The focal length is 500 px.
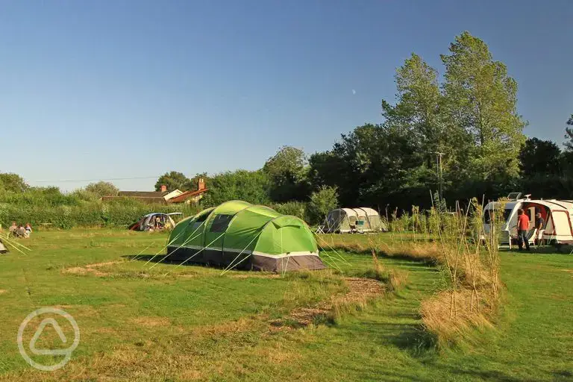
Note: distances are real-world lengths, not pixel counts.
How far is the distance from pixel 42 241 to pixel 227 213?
54.9 feet

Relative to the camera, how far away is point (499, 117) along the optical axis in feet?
139

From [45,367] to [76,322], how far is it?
2345 millimetres

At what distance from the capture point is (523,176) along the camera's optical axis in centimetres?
3925

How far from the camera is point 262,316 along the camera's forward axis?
28.0 ft

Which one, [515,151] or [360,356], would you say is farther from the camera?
[515,151]

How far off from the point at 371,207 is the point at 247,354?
1711 inches

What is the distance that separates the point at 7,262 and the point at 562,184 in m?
31.8

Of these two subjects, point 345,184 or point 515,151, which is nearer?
point 515,151

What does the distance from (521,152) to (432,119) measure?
26.0 feet

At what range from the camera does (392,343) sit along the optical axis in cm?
661

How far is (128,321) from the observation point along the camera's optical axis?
26.8 ft

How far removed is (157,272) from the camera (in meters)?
14.4

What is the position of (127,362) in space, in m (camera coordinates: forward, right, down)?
(5.89, -1.85, 2.01)

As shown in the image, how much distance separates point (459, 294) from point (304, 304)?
9.19 feet

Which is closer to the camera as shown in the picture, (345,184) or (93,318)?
(93,318)

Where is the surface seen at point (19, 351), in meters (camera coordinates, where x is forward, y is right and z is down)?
(6.29, -3.33, 2.01)

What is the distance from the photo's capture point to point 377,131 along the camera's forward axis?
4981 centimetres

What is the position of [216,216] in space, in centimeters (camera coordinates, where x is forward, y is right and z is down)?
(1680, -233, 86)

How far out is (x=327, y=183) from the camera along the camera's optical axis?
176ft

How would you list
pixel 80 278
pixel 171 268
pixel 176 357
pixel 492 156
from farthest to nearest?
pixel 492 156 → pixel 171 268 → pixel 80 278 → pixel 176 357

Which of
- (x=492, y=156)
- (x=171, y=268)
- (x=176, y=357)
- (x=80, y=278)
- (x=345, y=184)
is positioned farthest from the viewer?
(x=345, y=184)

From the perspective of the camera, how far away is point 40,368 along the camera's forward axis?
5648 mm
